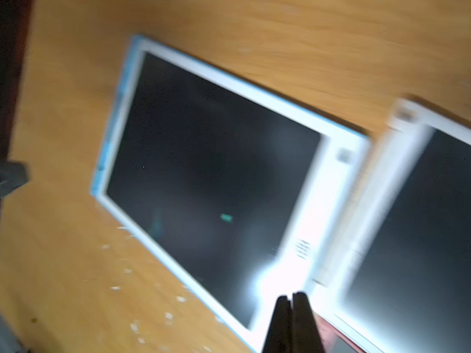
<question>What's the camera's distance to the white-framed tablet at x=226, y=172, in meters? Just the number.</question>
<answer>0.250</answer>
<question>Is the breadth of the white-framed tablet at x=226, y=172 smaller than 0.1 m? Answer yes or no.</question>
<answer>No</answer>
